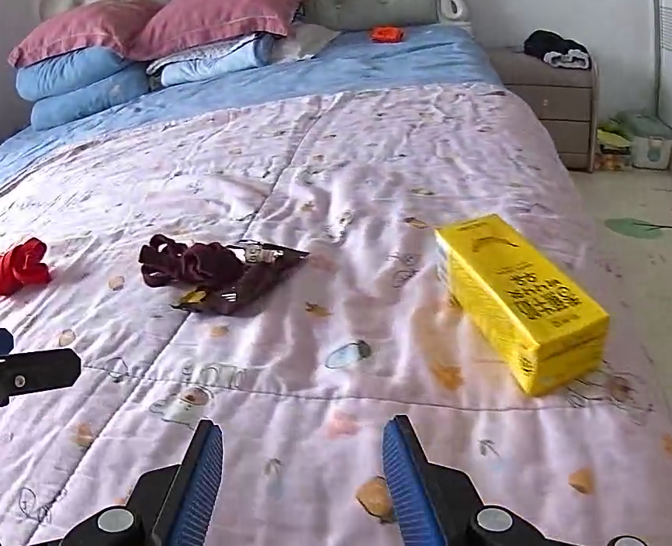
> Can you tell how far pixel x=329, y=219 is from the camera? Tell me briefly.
0.419 m.
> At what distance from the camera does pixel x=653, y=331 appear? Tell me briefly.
Roughly 0.931 m.
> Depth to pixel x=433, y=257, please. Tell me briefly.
About 0.342 m from the camera.
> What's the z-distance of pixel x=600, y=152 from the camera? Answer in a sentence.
Pixel x=600, y=152 sits about 1.674 m away.
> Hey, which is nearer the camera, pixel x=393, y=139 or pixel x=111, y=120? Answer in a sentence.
It looks like pixel x=393, y=139 is nearer.
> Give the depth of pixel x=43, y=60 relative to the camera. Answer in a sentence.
It's 1.545 m away.
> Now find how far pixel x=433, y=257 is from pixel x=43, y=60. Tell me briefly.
approx 1.942 m
